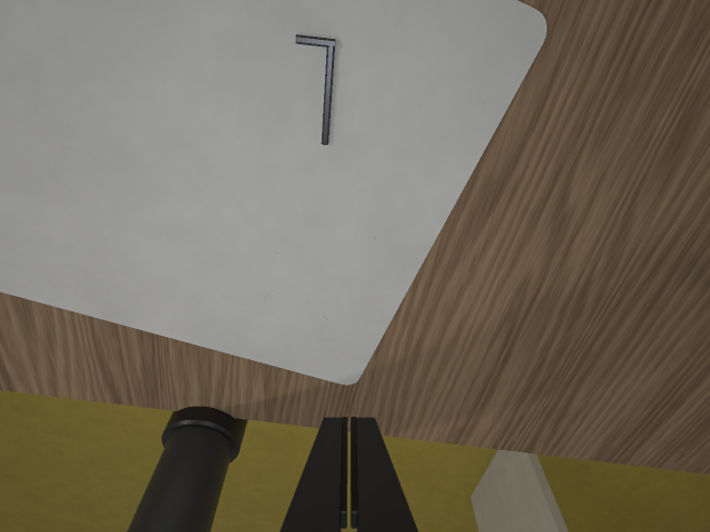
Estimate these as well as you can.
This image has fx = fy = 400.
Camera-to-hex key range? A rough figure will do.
0.28 metres
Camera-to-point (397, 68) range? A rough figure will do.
0.28 metres
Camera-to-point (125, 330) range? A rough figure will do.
0.41 metres
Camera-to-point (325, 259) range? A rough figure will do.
0.36 metres
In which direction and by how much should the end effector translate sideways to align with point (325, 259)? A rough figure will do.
left: 0.02 metres
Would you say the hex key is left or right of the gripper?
left
